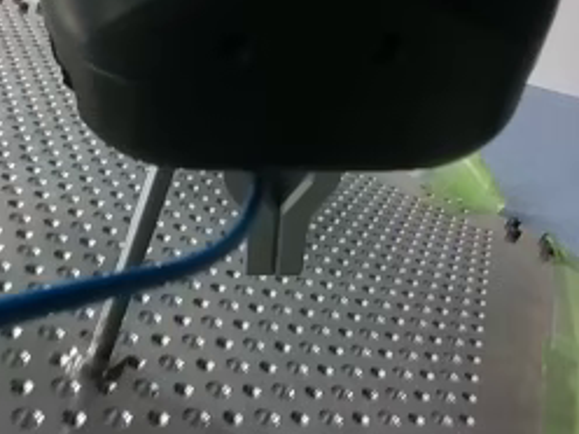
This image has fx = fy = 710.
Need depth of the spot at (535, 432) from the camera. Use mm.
Roughly 320 mm.

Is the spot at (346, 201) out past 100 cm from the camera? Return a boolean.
False

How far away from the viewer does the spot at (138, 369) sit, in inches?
I'd estimate 9.7 in.

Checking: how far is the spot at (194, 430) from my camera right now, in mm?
The camera is 230 mm from the spot at (194, 430).

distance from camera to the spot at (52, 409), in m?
I'd estimate 0.212 m.

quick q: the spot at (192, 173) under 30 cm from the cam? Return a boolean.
False

